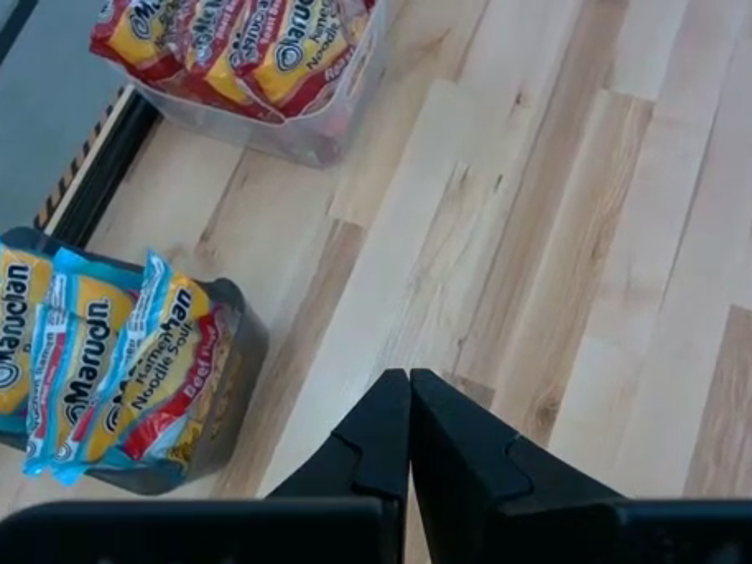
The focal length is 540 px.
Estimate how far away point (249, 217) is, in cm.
44.5
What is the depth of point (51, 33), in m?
1.65
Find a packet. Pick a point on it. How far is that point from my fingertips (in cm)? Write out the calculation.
Where the fingertips would meet: at (404, 393), depth ≈ 11.0 cm
Packet: at (84, 309), depth ≈ 32.8 cm
Ahead = object depth - fingertip depth = 32.8 - 11.0 = 21.8 cm
Right of the fingertips ≈ -17.8 cm
Down from the fingertips ≈ -1.3 cm
Total distance = √(ahead² + right² + down²) = √(21.8² + (-17.8)² + (-1.3)²) = 28.2 cm
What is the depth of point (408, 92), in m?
0.46
